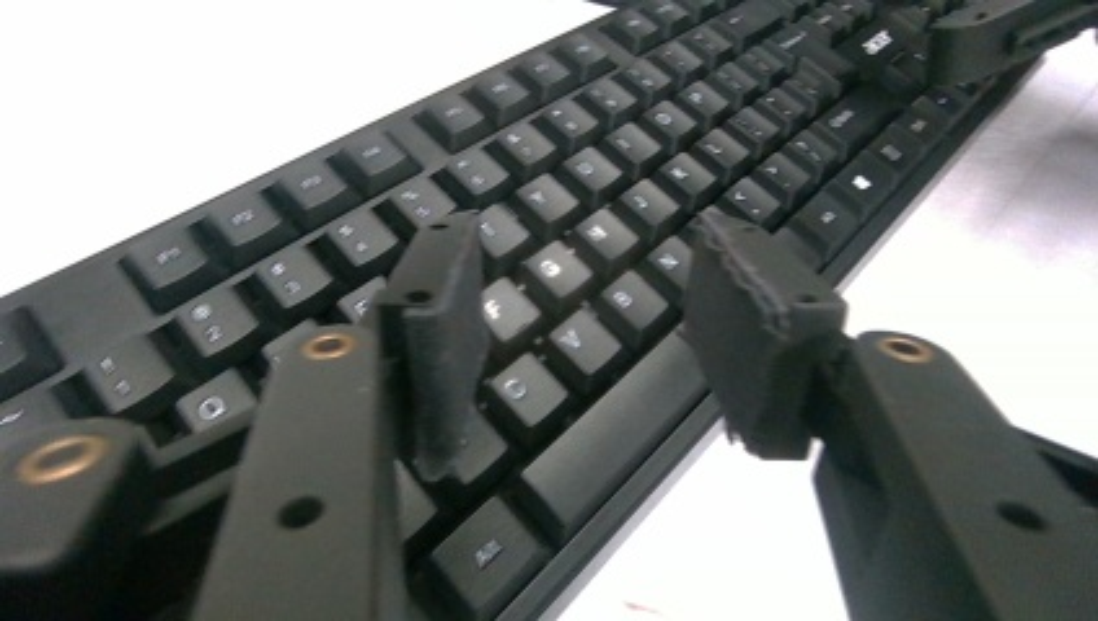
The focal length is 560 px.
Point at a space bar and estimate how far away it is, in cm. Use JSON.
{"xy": [581, 469], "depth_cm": 12.2}
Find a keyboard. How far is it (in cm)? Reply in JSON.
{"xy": [695, 104], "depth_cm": 18.9}
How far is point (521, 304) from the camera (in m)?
0.14
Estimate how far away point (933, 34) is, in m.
0.18
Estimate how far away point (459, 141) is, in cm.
16.5
